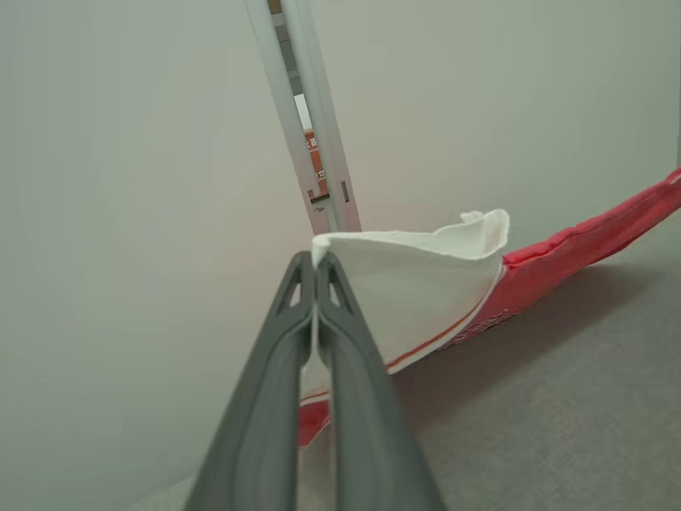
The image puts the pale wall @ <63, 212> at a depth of 41 centimeters.
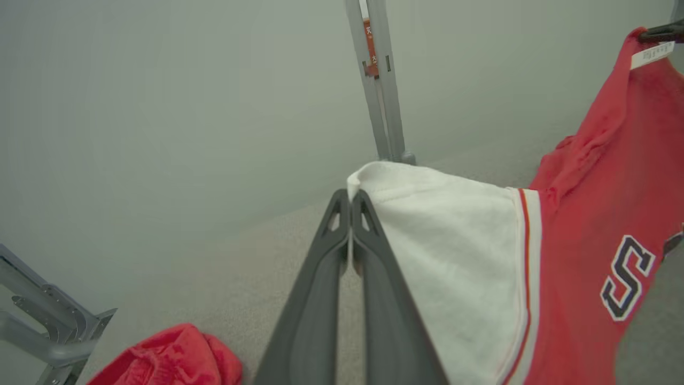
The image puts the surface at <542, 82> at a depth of 72 centimeters.
